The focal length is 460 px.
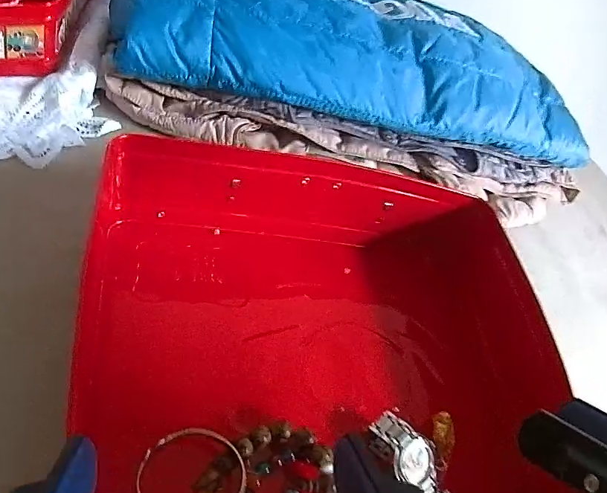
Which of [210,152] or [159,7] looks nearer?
[210,152]

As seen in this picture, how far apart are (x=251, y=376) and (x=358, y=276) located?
0.111 m

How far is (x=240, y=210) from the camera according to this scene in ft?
0.930

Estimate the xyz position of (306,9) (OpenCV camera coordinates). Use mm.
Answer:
(11, -195, 340)

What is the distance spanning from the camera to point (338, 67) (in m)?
0.338

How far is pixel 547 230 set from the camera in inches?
18.52

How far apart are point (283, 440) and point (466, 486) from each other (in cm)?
12.2

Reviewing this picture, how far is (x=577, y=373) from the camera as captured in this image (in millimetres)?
339

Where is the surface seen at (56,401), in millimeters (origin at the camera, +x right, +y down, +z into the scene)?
(-115, 71, 183)

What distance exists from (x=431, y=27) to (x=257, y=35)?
0.596ft

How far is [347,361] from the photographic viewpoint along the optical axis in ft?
0.857

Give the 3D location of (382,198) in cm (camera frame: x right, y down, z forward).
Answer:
(5.2, -3.3, 29.8)

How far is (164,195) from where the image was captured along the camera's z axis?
0.261m

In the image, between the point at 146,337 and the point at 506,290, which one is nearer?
the point at 146,337

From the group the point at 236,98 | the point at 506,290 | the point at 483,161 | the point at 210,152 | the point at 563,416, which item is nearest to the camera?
the point at 563,416

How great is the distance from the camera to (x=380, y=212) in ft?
1.007

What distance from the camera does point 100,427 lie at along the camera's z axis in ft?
0.603

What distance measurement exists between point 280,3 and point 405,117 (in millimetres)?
135

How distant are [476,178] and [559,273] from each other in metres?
0.135

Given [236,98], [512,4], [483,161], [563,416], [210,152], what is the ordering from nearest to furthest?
[563,416] → [210,152] → [236,98] → [483,161] → [512,4]

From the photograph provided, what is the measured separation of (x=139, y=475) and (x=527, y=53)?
0.787 metres

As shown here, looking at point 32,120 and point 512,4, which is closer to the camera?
point 32,120

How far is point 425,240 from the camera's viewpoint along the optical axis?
0.329 m
